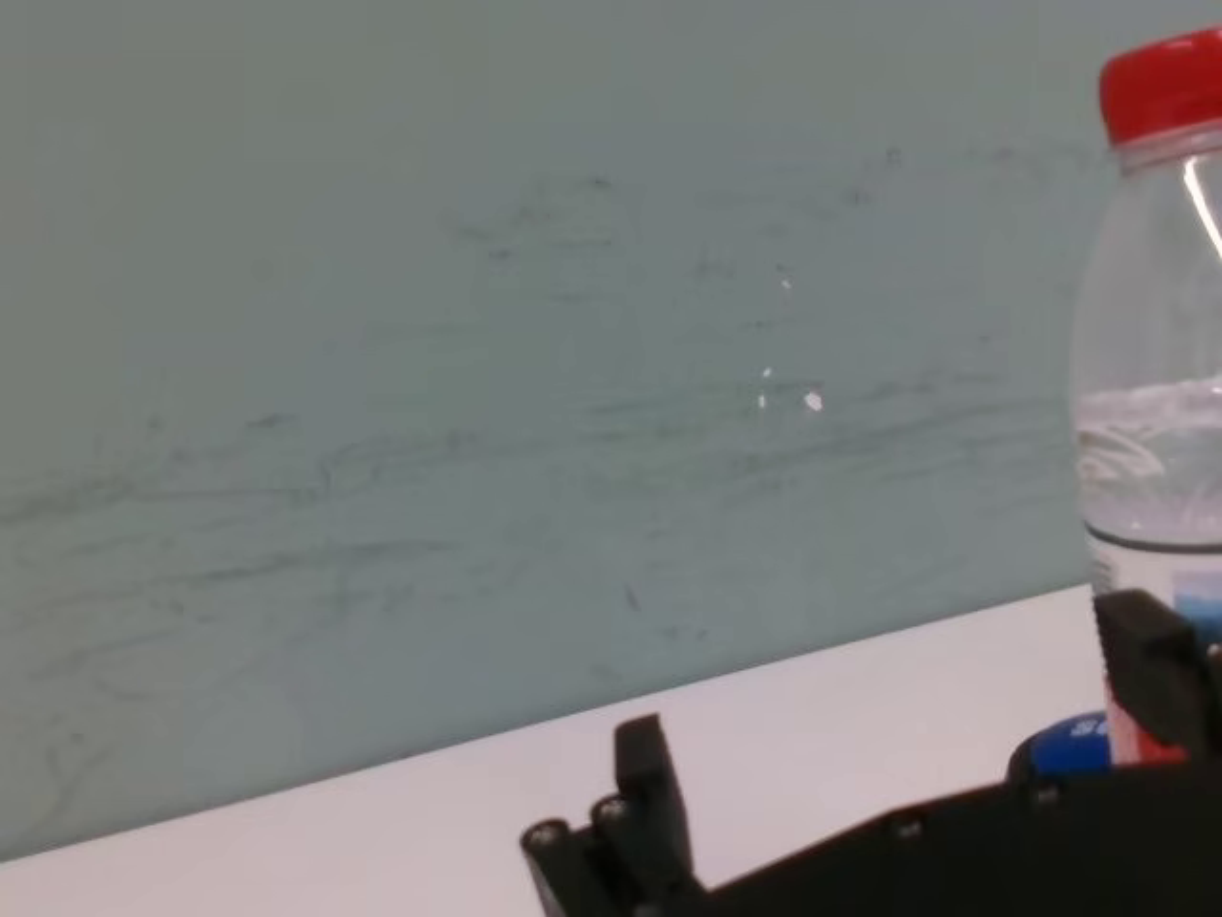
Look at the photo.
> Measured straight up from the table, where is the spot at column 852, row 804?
0.0cm.
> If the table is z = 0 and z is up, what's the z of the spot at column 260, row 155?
26.8cm.
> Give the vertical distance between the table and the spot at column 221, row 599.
8.9cm.
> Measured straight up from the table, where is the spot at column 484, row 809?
0.0cm.
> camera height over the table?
20.8cm.
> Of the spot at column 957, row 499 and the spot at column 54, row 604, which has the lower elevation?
The spot at column 957, row 499.
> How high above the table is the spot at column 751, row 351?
15.2cm.
